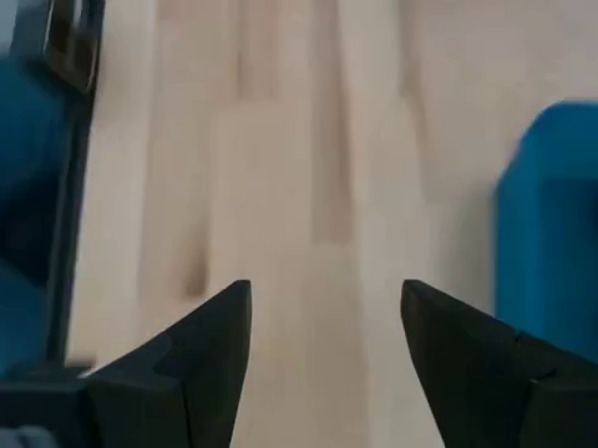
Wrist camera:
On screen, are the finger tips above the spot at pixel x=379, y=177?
No.
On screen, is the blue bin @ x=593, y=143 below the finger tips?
No.
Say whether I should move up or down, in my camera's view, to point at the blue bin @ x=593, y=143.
Up.
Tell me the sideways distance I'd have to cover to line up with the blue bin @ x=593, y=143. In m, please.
0.145 metres to the right.
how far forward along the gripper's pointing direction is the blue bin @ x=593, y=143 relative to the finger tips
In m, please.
0.109 metres.
